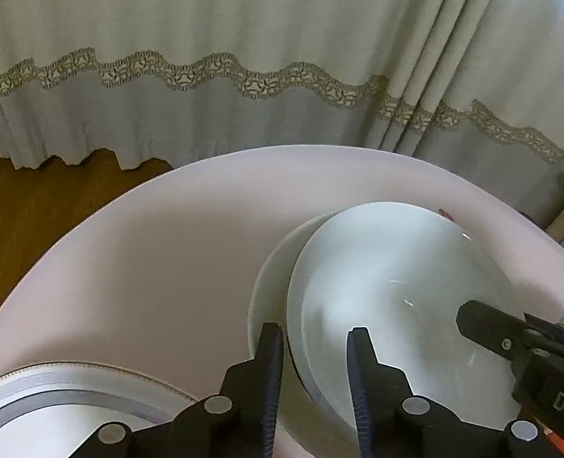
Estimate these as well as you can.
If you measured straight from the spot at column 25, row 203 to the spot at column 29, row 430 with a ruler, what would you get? 123.8 cm.
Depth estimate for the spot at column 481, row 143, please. 91.9 cm.
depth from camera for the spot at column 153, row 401 16.0 cm.
